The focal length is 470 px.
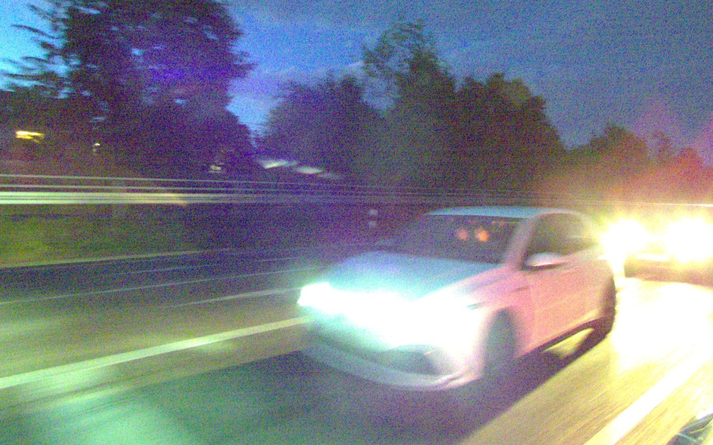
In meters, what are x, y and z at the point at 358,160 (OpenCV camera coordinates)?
(0.10, -3.17, 24.76)

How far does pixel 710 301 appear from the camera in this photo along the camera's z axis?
746 cm

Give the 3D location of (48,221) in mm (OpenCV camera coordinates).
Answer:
(-8326, -17, 11937)

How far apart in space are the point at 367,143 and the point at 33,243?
56.5ft

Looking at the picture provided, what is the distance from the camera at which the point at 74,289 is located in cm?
754

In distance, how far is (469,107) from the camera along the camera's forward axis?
3253 centimetres

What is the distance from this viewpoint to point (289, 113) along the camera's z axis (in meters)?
47.5

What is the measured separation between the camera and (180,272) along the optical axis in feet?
31.5

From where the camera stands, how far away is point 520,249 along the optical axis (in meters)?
4.27

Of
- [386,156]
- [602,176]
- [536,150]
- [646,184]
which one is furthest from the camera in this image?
[646,184]

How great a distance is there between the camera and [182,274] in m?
9.28

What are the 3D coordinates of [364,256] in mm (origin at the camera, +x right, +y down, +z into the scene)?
(71, 330, 4759)

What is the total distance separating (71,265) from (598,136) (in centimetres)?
5440

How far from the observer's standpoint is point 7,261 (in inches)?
387

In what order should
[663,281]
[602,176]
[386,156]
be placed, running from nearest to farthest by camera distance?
[663,281] → [386,156] → [602,176]

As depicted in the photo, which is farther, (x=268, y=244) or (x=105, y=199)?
(x=268, y=244)

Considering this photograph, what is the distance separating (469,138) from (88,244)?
25.7 metres

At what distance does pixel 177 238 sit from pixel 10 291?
5883 mm

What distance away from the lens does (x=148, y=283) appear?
26.8 ft

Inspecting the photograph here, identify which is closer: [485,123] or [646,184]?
[485,123]

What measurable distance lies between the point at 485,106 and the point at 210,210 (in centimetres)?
2253

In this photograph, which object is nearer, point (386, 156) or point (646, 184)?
point (386, 156)

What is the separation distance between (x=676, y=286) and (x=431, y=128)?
21217 mm
